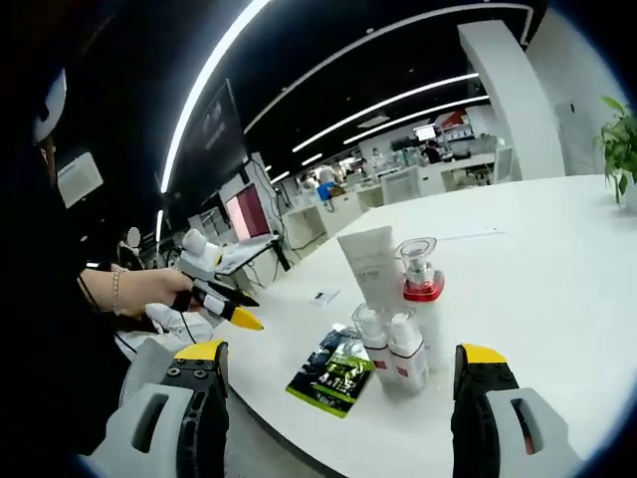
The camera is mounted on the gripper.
The picture puts point column 484, row 149 at a depth of 258.6 cm.
The extra depth of point column 266, row 405 over point column 425, row 353 is 4.5 cm.
Point column 176, row 109 has a depth from the camera of 160.6 cm.
Point column 428, row 372 has a depth from the camera of 21.0 cm.
The depth of point column 367, row 322 is 18.9 cm.
The range from the camera to point column 355, row 122 is 489.2 cm.
From point column 176, row 109 to point column 425, row 353 it is 306.9 cm.
Point column 266, row 405 and point column 367, row 322 sit about 22.3 cm from each other.
